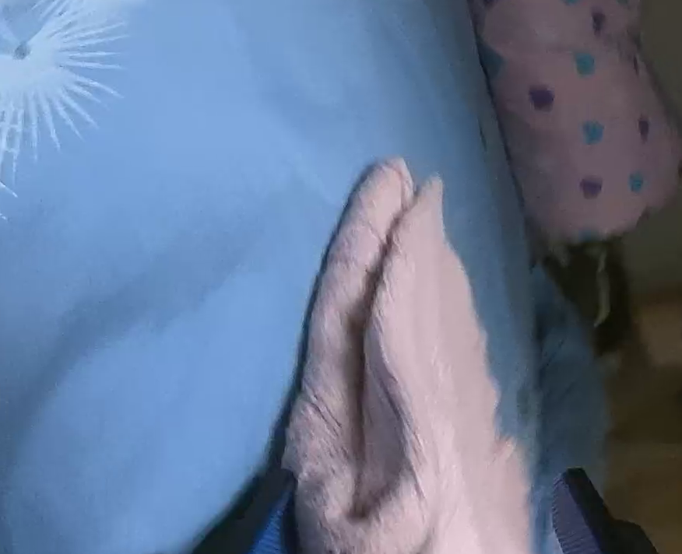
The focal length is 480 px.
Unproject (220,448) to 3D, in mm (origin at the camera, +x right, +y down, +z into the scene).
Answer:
(-32, 43, 117)

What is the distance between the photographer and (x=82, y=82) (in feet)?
0.287

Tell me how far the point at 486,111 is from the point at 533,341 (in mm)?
407

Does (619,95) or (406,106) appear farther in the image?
(619,95)

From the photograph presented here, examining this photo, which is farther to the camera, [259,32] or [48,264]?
[259,32]

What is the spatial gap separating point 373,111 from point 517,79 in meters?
0.618

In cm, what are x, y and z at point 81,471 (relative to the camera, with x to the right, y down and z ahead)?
(-5.1, 3.4, 7.6)

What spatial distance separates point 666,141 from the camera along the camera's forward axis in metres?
0.792

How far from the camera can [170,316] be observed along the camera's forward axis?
0.356 feet

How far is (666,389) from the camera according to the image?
42.78 inches

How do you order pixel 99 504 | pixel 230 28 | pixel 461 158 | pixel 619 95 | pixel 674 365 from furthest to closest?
pixel 674 365, pixel 619 95, pixel 461 158, pixel 230 28, pixel 99 504

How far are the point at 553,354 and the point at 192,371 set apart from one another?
2.791ft

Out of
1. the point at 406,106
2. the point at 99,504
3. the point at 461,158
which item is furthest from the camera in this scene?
the point at 461,158

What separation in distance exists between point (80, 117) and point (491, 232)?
0.529 metres

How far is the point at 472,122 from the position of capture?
56.3 cm

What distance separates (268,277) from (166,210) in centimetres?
4.7

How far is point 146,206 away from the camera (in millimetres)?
106

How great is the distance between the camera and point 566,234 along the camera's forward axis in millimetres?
884

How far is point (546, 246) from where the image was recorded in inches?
47.44

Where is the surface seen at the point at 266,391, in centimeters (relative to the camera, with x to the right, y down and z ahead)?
(-2.3, 3.4, 14.2)

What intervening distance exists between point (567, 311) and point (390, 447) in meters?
0.906

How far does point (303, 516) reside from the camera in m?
0.125

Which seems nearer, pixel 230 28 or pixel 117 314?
pixel 117 314
